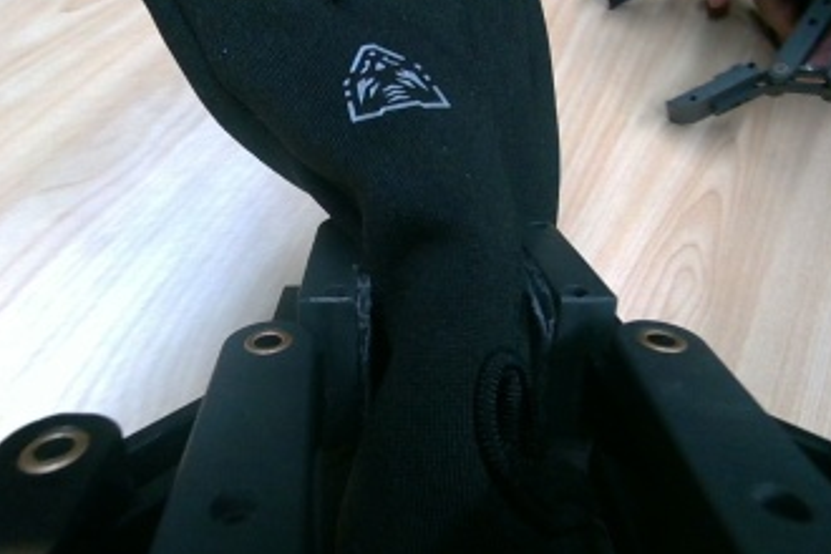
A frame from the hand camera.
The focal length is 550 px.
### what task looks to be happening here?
The gripper is holding a black fabric item above a wood-grain surface.

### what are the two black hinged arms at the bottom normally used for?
gripping objects

### How far off is the small white logo at (394, 84) from the thing at (414, 152)?
0.014m

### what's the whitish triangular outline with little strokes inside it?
a printed logo

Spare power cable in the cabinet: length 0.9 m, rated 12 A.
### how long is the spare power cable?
0.9 m

